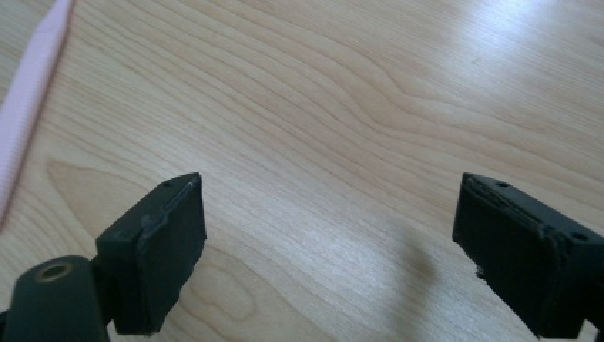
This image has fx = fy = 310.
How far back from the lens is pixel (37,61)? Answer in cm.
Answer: Approx. 14.4 centimetres.
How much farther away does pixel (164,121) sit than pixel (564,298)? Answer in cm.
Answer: Approx. 7.8 centimetres.
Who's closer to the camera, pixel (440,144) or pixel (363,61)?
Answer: Pixel (440,144).
